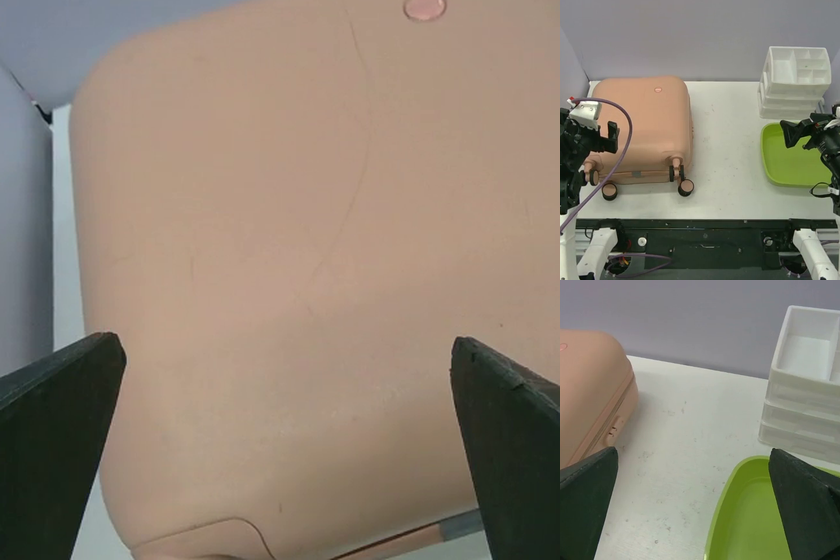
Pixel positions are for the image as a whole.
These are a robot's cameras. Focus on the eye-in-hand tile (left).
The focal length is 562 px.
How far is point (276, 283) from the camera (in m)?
0.296
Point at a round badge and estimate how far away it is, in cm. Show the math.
Location: (426, 5)
Opposite edges: (404, 6), (445, 6)
Apparent span = 445 - 404 = 41 px
True span: about 2.6 cm
Depth = focal length * true span / apparent span = 562 * 2.6 / 41 = 35.6 cm
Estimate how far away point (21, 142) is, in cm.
65.4
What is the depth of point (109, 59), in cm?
40.0
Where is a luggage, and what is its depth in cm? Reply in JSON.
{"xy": [379, 264], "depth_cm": 29.0}
